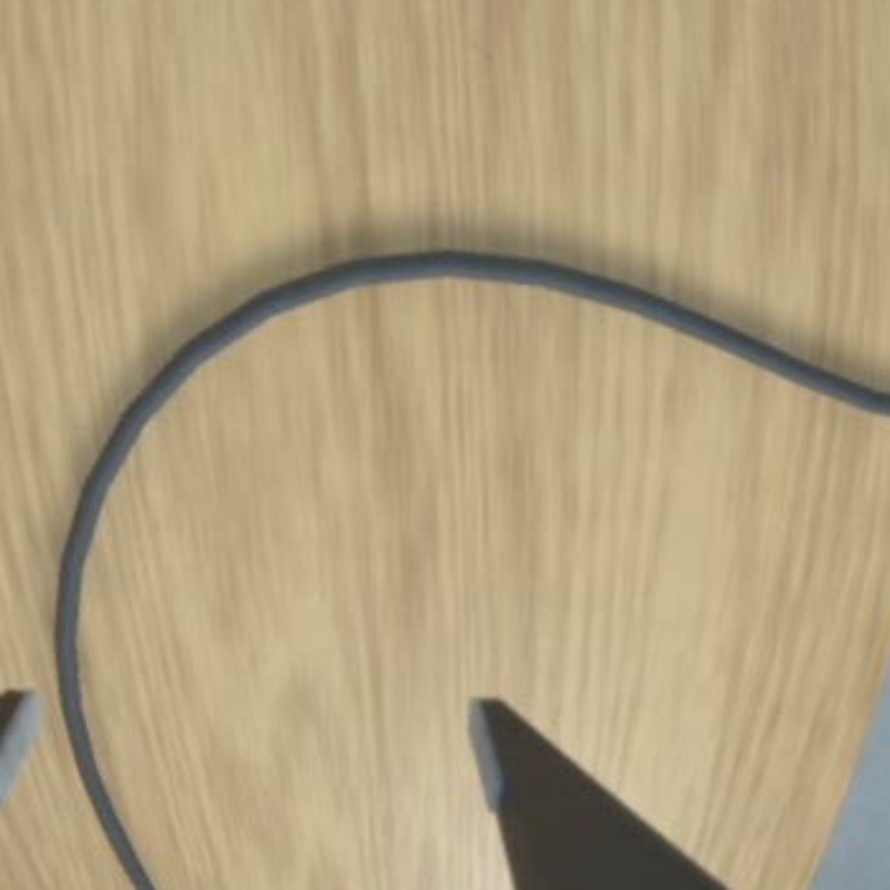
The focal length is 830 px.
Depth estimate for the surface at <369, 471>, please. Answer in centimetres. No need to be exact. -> 20
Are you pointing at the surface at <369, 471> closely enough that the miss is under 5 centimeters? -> yep
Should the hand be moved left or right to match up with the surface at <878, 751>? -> right
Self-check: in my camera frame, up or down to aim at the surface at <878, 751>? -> down
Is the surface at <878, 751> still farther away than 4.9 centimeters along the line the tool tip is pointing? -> yep
